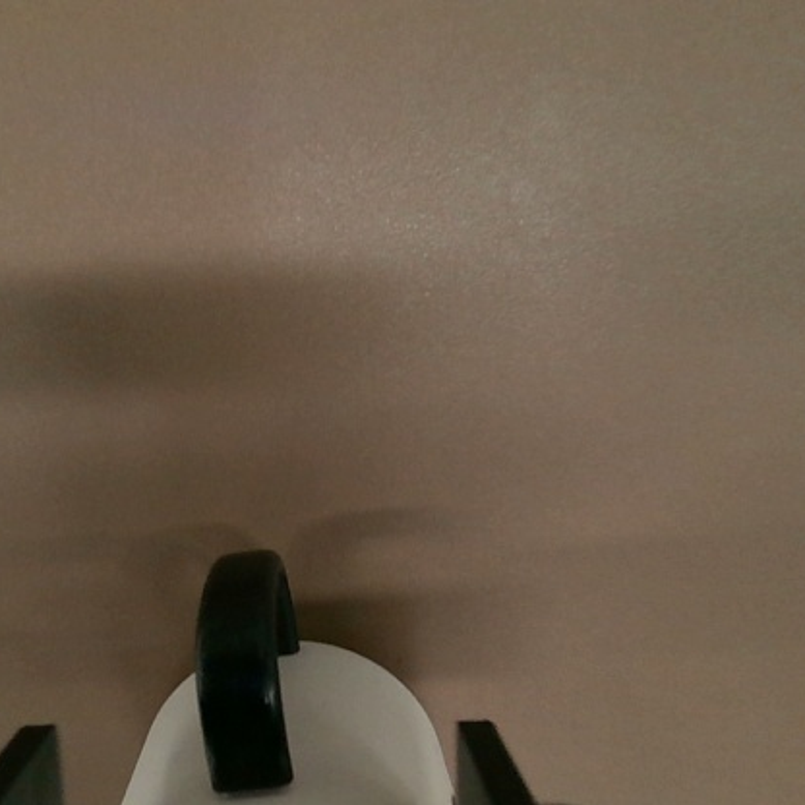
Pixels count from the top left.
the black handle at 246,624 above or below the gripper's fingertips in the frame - above
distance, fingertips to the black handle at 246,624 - 1.4 in
